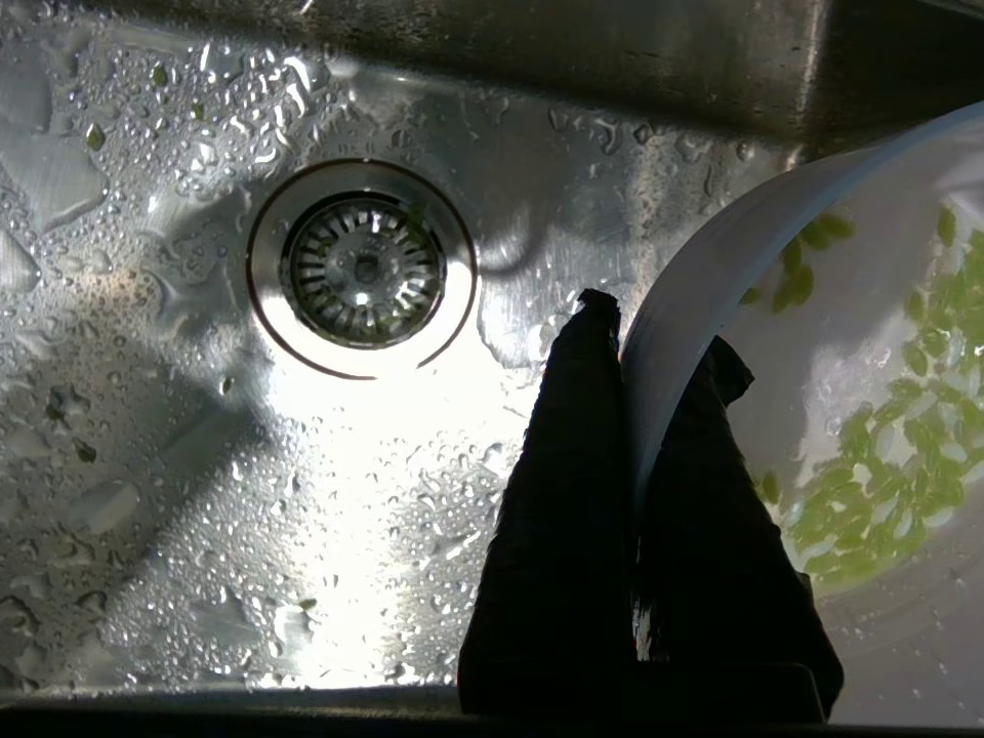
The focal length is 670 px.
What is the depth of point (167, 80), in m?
0.310
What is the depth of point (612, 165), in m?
0.358
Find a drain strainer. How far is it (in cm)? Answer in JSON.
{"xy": [362, 252], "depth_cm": 35.2}
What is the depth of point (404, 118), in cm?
33.4
